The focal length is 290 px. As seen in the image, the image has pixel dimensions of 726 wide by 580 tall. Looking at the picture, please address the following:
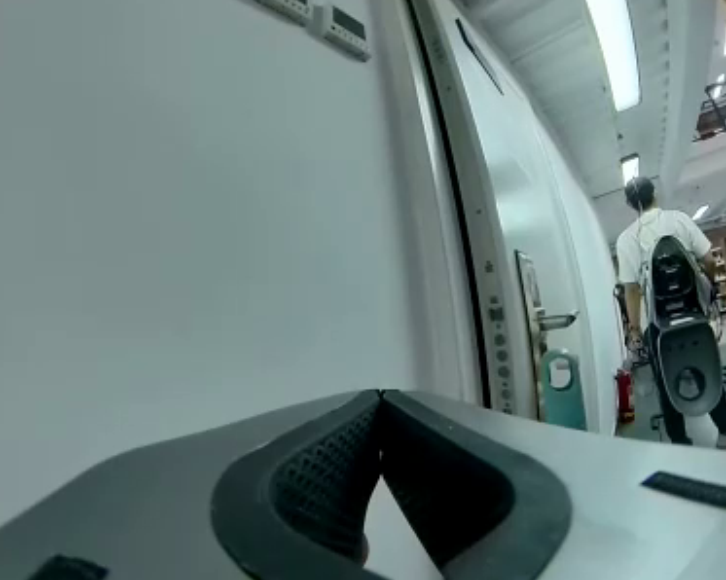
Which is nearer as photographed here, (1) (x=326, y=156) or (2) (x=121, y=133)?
(2) (x=121, y=133)

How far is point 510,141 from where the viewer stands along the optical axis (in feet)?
2.206

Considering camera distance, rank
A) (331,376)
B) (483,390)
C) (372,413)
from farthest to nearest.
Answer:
(483,390) → (331,376) → (372,413)

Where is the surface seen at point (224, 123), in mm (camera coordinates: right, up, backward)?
(-127, 146, -225)

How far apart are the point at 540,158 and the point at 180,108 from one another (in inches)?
51.63

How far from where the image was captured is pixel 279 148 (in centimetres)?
26.2

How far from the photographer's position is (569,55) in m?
1.415

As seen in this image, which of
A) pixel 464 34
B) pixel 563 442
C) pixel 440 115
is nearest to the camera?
pixel 563 442

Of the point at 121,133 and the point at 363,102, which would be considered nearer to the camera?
the point at 121,133

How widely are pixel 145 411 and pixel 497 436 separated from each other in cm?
20.4

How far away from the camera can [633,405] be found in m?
2.100

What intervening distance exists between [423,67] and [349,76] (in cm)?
33.0

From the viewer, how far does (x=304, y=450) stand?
74 millimetres

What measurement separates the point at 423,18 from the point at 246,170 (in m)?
0.719

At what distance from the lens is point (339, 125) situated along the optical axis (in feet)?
1.063

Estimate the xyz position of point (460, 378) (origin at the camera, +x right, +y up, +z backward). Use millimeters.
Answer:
(121, -113, -354)

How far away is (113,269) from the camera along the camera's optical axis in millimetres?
163

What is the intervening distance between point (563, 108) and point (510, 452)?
10.224ft

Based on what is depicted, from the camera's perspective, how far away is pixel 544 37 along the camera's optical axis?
1308 mm

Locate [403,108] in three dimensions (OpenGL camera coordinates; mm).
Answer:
(65, 295, -415)

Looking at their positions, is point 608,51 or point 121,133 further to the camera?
point 608,51

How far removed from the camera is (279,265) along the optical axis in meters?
0.250

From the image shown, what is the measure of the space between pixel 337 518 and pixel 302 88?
1.236 ft
